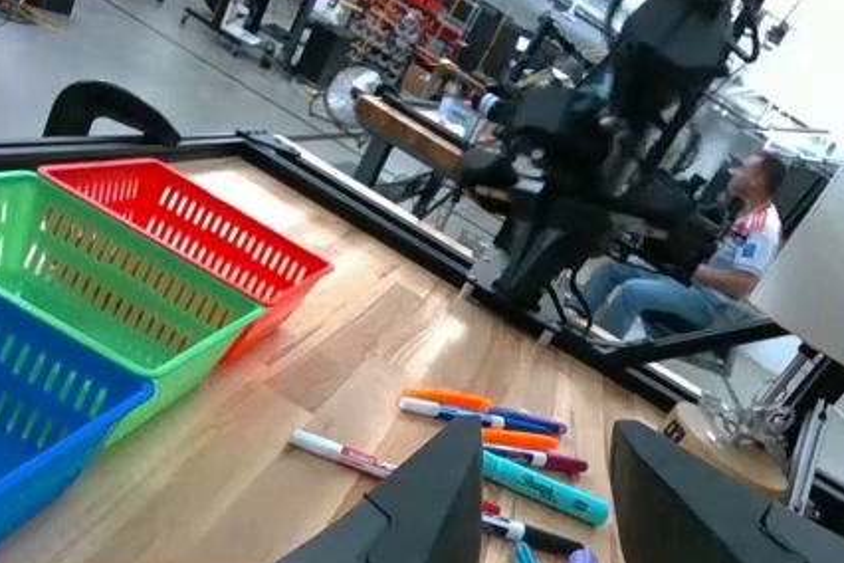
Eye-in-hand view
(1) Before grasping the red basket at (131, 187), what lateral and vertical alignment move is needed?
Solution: Left by 10.5 inches and up by 0.2 inches
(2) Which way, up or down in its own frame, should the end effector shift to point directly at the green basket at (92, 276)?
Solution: Down
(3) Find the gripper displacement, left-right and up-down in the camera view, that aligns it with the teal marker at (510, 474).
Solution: Left by 0.2 inches and down by 7.3 inches
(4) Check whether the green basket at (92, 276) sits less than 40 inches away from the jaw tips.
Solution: Yes
